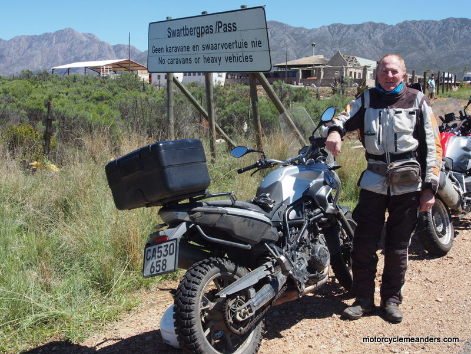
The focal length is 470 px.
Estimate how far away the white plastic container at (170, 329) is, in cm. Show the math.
Edges: (170, 305), (176, 348)
Physical size ≈ 29.0 cm
Size in pixels = √((176 - 170)² + (348 - 305)²) = 43 px
Depth = focal length · physical size / size in pixels = 470 · 29.0 / 43 = 317.0 cm
